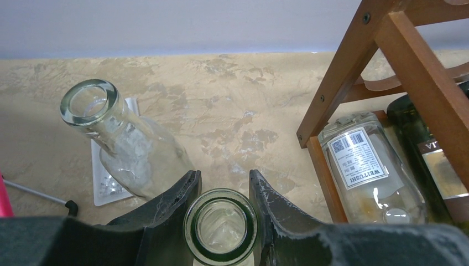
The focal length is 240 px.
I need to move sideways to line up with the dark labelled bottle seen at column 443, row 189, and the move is 10 inches right.
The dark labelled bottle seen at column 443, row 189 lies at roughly 12 inches from the camera.
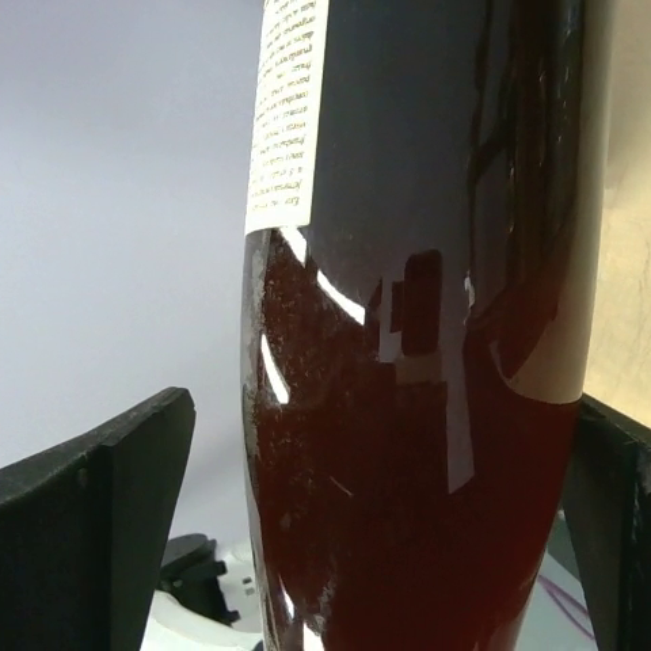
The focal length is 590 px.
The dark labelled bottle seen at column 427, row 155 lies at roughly 3 inches from the camera.
